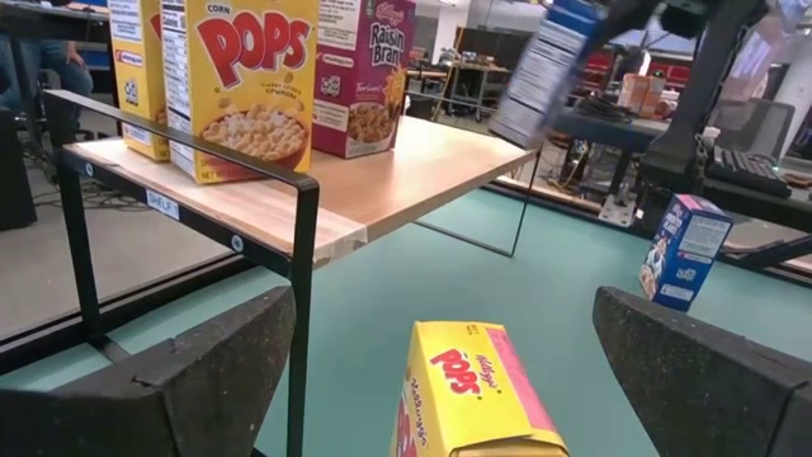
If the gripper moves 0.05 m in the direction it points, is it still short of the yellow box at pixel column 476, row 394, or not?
No
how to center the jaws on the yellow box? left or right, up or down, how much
Right: 0.014 m; down: 0.049 m
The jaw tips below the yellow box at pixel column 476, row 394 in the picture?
No
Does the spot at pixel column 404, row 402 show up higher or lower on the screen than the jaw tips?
Lower
